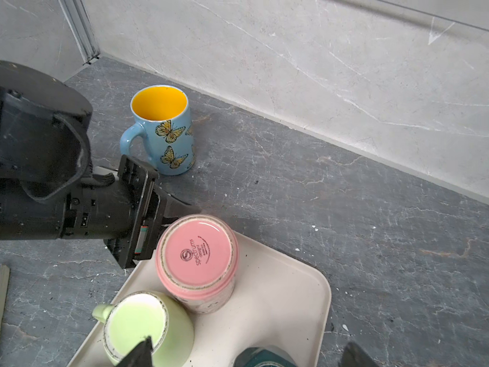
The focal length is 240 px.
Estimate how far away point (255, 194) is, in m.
0.437
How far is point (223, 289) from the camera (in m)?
0.249
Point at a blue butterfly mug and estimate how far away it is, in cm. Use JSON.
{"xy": [159, 104], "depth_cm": 39.8}
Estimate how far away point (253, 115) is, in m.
0.546
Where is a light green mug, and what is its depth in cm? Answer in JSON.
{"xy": [145, 315], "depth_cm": 22.4}
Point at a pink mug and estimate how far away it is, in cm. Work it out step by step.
Pixel: (197, 251)
Opposite edges: (156, 255), (236, 270)
Size in pixels = √((236 − 156)² + (270 − 255)²) = 81 px
Actual size ≈ 8.1 cm
Depth = focal length × actual size / size in pixels = 240 × 8.1 / 81 = 24.0 cm
